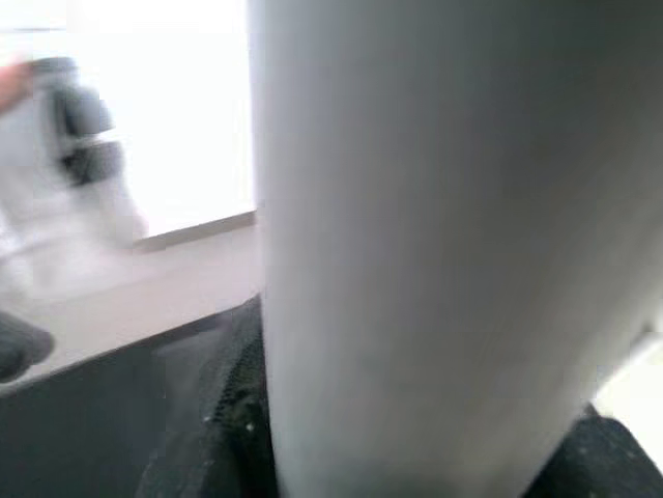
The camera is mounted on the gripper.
Prompt: Need depth of the leg at pixel (434, 228) from the camera.
Response: Roughly 4.5 centimeters.

Prompt: Need depth of point (486, 386) from the camera.
Response: Roughly 5.6 centimeters.

Prompt: Need depth of point (242, 366) from the camera.
Response: Roughly 6.4 centimeters.

Prompt: Need depth of point (377, 154) from the camera.
Response: Roughly 4.3 centimeters.

Prompt: Need depth of point (560, 329) from the camera.
Response: Roughly 5.0 centimeters.

Prompt: Need depth of point (473, 301) from the camera.
Response: Roughly 4.9 centimeters.

